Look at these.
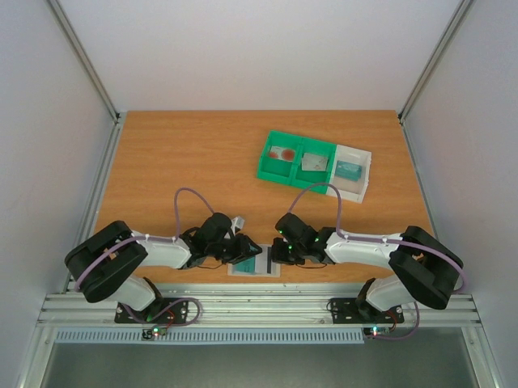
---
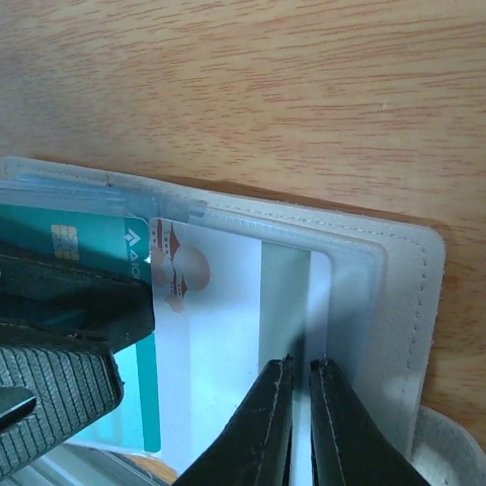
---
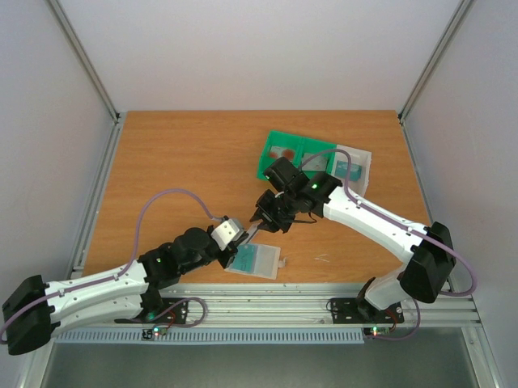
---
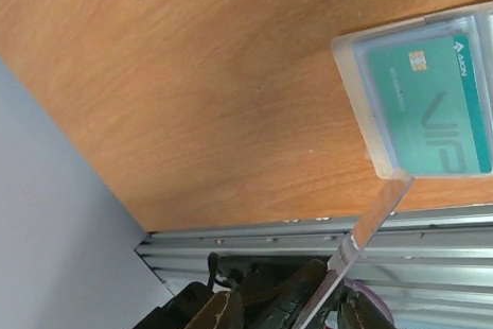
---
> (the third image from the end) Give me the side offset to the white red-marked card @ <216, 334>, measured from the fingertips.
About 23 mm to the left, I think.
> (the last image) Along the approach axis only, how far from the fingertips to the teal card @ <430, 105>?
About 154 mm, forward only.
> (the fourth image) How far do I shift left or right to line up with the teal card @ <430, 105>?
Maybe 78 mm to the right.
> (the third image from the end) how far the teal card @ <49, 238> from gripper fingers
85 mm, roughly.
